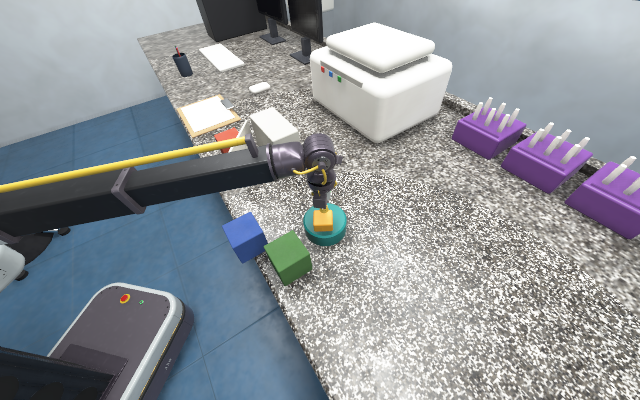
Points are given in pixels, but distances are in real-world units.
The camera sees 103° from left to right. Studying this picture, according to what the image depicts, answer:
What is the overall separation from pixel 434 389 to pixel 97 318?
1509 mm

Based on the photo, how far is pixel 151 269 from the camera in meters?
1.68

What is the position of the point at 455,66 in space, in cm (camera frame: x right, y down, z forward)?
(127.9, -126.1, 242.0)

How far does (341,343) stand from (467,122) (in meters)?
0.88

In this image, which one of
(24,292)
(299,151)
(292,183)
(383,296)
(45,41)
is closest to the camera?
(299,151)

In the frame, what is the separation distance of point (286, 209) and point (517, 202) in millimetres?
744

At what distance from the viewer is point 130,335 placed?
46.55 inches

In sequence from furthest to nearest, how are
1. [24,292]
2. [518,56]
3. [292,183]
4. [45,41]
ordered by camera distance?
[45,41] → [518,56] → [24,292] → [292,183]

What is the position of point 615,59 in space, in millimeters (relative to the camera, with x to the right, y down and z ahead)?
(1812, -862, 1572)

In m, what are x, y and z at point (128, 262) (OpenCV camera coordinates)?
(-1.289, 0.421, 1.725)

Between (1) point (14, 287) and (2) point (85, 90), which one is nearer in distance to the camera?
(1) point (14, 287)

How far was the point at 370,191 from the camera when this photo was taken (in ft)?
2.92

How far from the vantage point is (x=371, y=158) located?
3.281 feet

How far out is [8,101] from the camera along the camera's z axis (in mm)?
2582

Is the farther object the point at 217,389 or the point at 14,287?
the point at 14,287

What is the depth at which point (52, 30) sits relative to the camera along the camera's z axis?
8.053 feet

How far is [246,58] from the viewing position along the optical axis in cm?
175.3

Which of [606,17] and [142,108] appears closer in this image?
[606,17]

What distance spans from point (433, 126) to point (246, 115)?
0.88m

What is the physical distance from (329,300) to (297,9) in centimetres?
165.1

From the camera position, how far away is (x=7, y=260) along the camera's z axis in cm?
72.2

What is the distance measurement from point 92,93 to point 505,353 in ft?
13.40

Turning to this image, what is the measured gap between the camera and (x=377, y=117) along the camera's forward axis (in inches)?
37.25
